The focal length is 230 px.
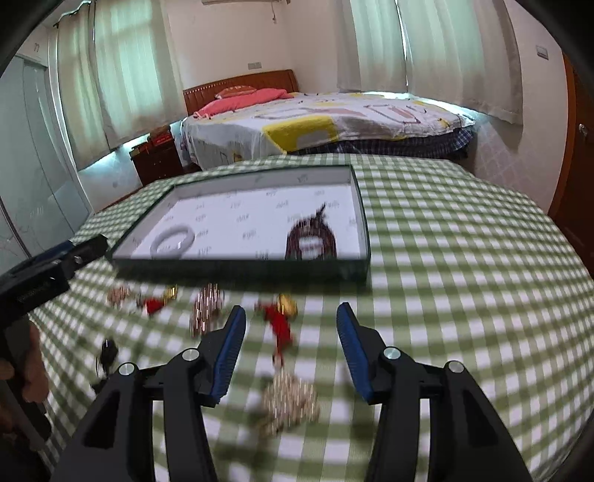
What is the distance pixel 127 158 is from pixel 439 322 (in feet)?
8.967

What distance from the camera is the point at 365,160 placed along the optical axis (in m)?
0.477

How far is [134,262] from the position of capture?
22.8cm

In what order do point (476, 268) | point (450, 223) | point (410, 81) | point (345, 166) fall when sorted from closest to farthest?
point (476, 268), point (450, 223), point (345, 166), point (410, 81)

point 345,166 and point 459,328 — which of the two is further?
point 345,166

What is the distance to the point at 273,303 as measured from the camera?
19.2 centimetres

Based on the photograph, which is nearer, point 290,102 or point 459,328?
point 459,328

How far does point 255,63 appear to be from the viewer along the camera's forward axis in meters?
1.967

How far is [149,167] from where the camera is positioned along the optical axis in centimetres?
174.1

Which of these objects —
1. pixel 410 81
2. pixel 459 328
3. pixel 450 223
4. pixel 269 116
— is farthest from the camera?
pixel 410 81

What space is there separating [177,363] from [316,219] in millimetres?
218

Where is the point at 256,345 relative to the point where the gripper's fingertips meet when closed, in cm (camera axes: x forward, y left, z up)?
(3.8, 2.7, -3.4)

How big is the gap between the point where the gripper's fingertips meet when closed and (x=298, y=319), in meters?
0.053

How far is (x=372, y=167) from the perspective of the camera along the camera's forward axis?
0.365m

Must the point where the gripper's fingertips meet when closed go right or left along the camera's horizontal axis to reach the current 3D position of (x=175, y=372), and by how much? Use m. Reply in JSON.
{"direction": "left", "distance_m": 0.040}

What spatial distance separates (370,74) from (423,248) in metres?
1.913

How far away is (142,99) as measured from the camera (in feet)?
5.018

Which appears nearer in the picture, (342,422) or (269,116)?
(342,422)

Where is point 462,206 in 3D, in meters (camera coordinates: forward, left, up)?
(0.267, -0.264, 0.074)

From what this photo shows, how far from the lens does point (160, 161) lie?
1776 millimetres

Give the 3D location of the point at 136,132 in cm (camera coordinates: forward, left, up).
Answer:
(168.8, 156.4, 125.2)

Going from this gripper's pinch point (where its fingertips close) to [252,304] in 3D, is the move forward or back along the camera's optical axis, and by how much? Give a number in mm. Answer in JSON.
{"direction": "forward", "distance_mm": 68}

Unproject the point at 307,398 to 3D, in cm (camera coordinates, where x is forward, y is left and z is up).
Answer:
(11.8, -1.1, -8.7)

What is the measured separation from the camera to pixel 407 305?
17.0 cm

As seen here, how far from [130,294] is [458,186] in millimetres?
537

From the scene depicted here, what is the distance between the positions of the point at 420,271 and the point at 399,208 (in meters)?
0.118

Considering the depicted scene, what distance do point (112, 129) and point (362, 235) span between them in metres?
2.533
